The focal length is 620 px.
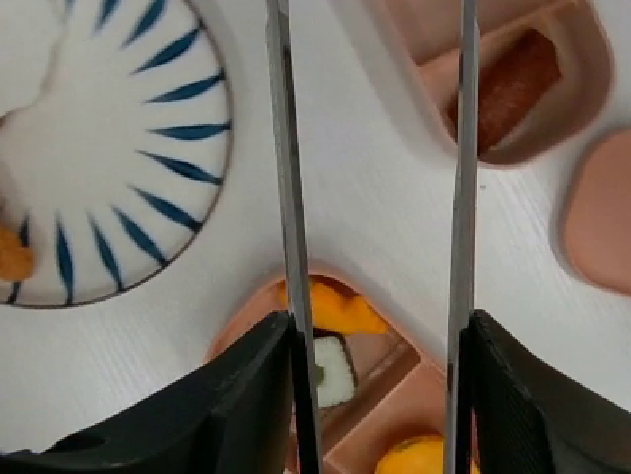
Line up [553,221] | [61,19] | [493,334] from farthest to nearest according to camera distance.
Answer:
[553,221]
[61,19]
[493,334]

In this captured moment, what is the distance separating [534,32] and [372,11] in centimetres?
9.2

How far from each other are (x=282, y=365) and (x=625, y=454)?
74mm

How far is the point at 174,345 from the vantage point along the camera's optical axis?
37.5 cm

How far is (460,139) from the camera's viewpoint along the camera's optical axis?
34.7cm

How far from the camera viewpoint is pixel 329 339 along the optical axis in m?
0.349

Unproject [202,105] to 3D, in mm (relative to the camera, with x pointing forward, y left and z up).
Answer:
(349, 61, 72)

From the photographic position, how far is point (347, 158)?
1.191ft

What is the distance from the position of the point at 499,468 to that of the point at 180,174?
28.1cm

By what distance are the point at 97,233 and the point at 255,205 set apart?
88mm

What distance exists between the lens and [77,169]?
35.4cm

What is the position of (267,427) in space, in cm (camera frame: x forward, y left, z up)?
(11.5, 0.9, -3.5)

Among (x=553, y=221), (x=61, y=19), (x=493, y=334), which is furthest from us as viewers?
(x=553, y=221)

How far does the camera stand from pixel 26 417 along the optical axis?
37.8cm

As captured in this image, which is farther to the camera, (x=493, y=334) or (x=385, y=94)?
(x=385, y=94)

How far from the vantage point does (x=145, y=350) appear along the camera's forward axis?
375 mm

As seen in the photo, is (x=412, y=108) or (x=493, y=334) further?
(x=412, y=108)

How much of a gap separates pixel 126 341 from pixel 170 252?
0.207ft

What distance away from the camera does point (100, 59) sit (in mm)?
347

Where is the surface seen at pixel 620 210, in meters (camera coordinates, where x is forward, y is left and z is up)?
(0.364, -0.187, 0.016)

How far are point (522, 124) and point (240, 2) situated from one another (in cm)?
17.5

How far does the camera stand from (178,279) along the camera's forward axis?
0.369m

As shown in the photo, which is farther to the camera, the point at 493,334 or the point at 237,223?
the point at 237,223
